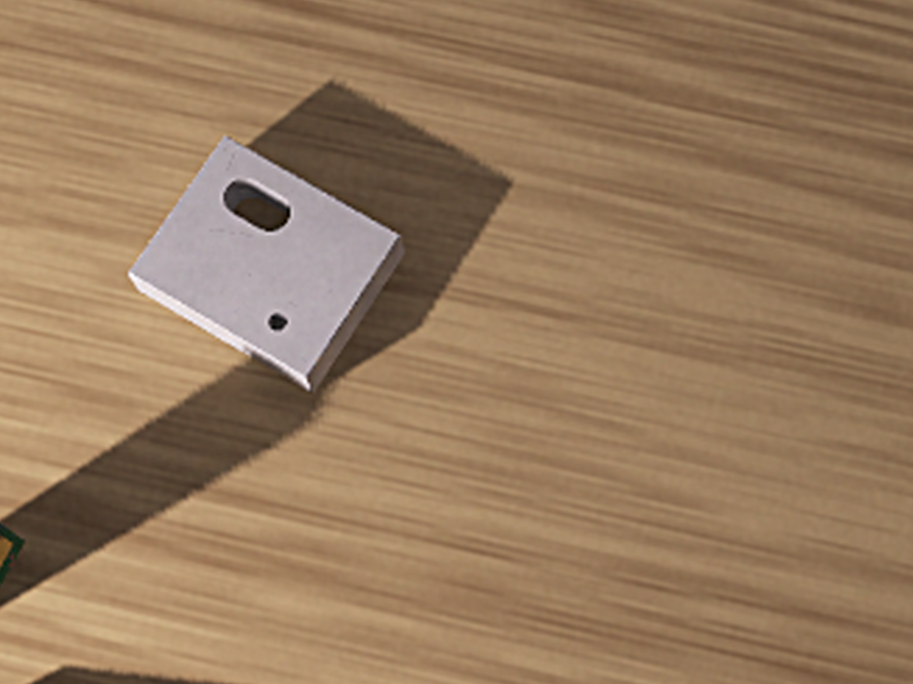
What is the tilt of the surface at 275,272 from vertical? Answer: 90 deg
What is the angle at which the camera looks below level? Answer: 74 deg
